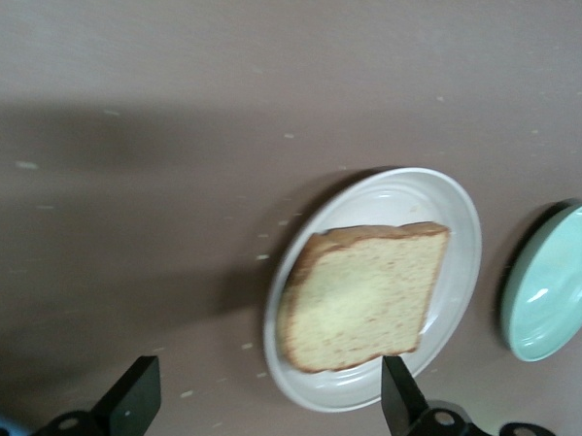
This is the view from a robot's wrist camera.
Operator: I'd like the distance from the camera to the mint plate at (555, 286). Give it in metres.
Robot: Depth: 0.461m.
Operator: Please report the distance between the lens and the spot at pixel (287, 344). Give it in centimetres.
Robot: 25.2cm from the camera.
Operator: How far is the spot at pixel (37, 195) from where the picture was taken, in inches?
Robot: Close to 7.1in.
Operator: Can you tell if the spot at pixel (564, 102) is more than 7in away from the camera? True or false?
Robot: True
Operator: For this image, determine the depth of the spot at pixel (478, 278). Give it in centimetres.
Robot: Its depth is about 38.0cm.
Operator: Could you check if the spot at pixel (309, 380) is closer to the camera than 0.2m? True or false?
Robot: False
